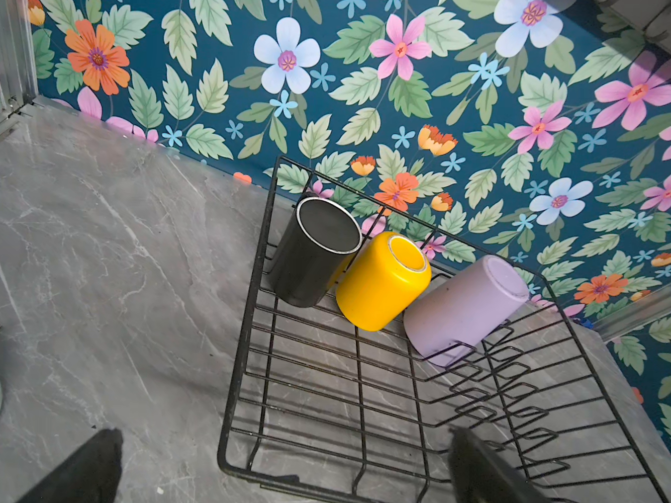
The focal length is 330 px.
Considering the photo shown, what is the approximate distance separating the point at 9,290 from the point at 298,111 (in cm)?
40.8

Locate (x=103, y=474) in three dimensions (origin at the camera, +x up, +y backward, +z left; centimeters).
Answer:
(-5.2, -7.4, 5.8)

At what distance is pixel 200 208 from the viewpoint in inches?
17.74

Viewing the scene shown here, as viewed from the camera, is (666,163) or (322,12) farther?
(666,163)

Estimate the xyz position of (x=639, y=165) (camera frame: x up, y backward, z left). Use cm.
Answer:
(12.2, -58.7, -45.4)

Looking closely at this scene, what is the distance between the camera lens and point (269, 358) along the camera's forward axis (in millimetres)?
355

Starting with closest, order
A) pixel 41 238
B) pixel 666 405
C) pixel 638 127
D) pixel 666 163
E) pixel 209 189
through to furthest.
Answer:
pixel 41 238, pixel 209 189, pixel 638 127, pixel 666 163, pixel 666 405

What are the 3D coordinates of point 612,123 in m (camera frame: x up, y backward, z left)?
(0.169, -0.540, -0.383)

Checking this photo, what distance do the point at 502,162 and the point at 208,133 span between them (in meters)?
0.47

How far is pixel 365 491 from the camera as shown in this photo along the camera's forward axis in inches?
13.24

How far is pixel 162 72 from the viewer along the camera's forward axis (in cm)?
44.9

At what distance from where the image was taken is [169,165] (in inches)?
18.58

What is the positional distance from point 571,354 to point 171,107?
0.82 meters

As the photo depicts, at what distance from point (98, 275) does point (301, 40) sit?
1.214 ft

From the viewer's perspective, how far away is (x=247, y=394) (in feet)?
1.08

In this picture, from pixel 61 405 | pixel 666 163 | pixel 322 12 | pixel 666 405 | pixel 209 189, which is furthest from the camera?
pixel 666 405

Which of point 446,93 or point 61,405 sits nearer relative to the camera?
point 61,405

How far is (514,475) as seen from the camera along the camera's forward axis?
83mm

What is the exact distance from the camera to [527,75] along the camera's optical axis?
49.1 centimetres

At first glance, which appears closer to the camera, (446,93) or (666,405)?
(446,93)

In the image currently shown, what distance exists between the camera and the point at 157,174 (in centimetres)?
45.0

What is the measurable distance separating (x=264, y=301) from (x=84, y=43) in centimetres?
41.8

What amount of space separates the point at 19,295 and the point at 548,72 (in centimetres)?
66.4
